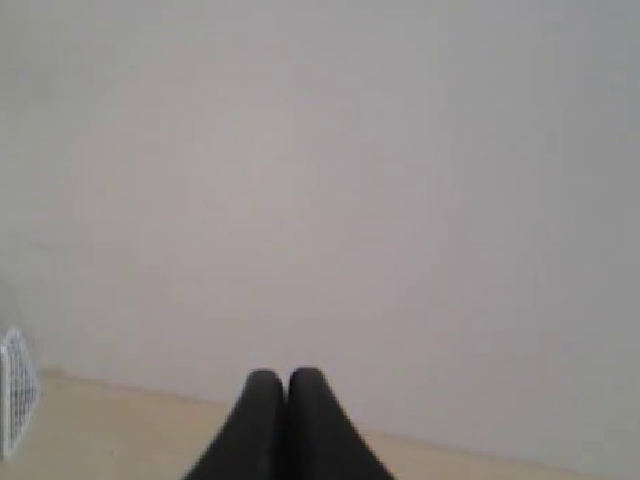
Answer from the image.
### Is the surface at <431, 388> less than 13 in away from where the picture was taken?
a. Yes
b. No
b. No

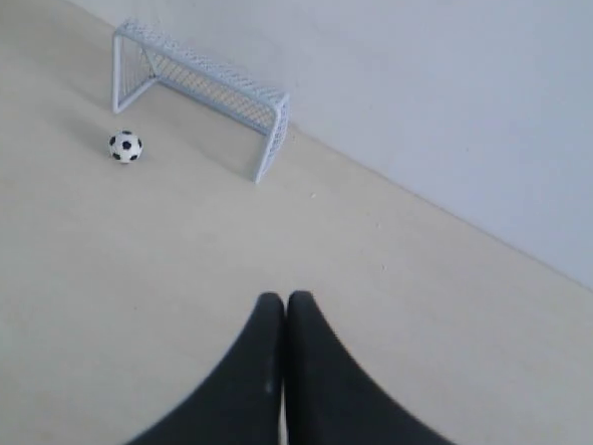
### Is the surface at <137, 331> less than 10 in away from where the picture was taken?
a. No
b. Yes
a. No

